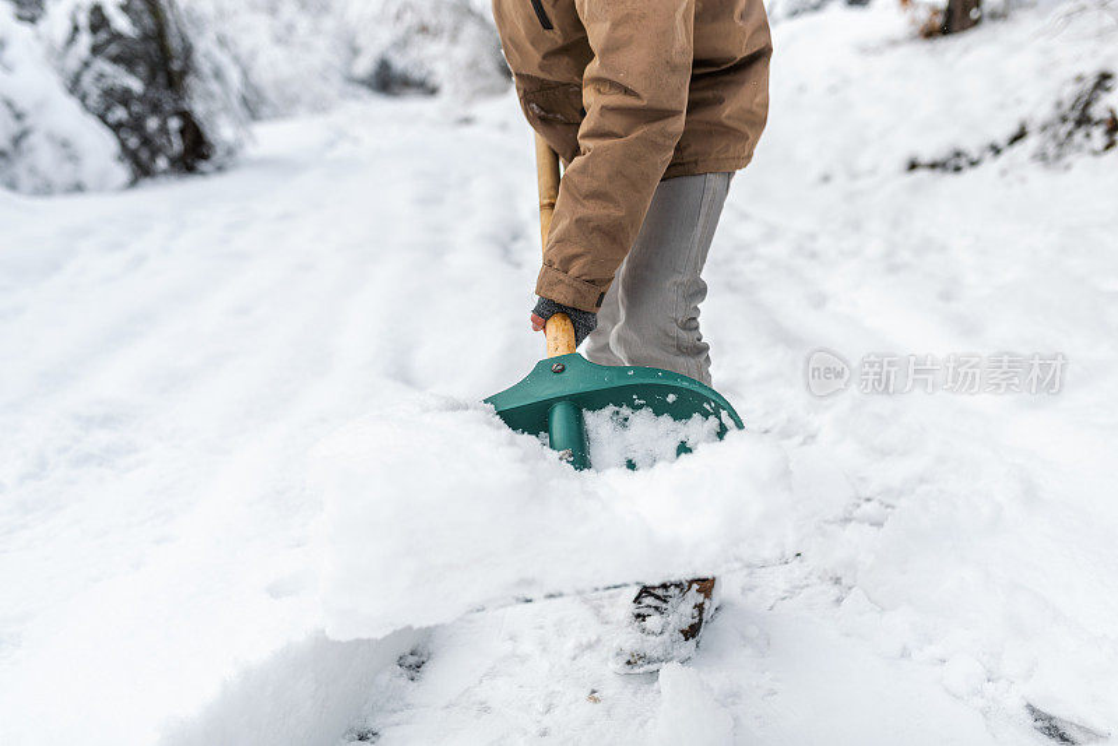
In this picture, how far from the camera is the boot located at [664, 625]? -> About 1.34 m
Guess how far the green snow shovel located at [589, 379] is from the lens. -> About 1.15 m
Of the two, point [1100, 429] and the wooden shovel handle located at [547, 211], which one is farther back? -> Point [1100, 429]
Quick sanity check: the grey trousers located at [664, 282] more than 2 m out from the camera? Yes or no? -> No
Find the distance between the wooden shovel handle located at [547, 211] and the green snow shovel located at [589, 379]. -> About 0.48 m
Estimate the distance from the camera to point [438, 588]. -> About 0.97 m
